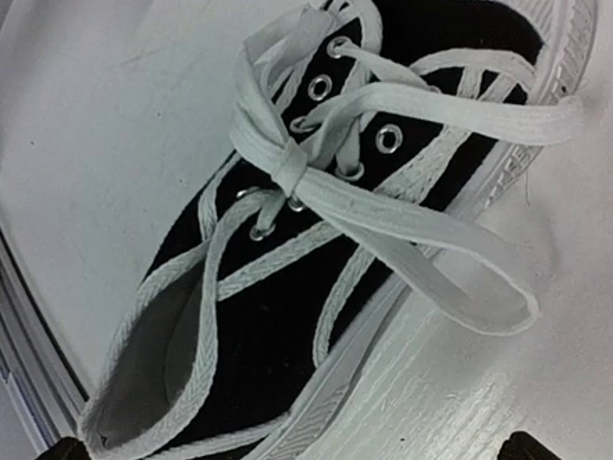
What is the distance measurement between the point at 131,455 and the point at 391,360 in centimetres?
9.9

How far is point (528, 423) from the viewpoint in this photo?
14.4 centimetres

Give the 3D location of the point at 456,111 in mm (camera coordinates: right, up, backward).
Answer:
(38, 30, -114)

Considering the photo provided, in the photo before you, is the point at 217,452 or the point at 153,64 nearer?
the point at 217,452

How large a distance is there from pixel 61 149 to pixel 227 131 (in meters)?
0.181

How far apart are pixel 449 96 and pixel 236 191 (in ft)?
0.212

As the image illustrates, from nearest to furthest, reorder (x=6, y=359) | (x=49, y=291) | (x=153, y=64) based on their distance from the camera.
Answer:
(x=153, y=64), (x=49, y=291), (x=6, y=359)

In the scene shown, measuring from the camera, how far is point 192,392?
0.423ft

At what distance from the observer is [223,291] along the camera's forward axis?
129mm

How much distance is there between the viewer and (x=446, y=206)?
0.123 meters

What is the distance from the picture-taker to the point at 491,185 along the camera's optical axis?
0.124 meters

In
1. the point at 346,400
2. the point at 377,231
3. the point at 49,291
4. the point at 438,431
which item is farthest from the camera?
the point at 49,291

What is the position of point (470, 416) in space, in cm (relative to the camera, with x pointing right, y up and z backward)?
(5.9, -6.7, -15.6)

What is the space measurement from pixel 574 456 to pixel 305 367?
0.327 ft

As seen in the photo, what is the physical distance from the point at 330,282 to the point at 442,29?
8.1cm

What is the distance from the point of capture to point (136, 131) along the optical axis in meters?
0.275

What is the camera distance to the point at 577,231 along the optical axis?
141mm

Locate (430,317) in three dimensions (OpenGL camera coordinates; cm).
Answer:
(4.5, -3.2, -16.8)

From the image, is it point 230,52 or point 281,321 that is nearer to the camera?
point 281,321

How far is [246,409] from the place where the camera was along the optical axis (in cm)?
13.1

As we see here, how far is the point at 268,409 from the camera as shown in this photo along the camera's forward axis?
13.1 centimetres

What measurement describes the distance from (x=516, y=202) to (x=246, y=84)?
0.097 metres
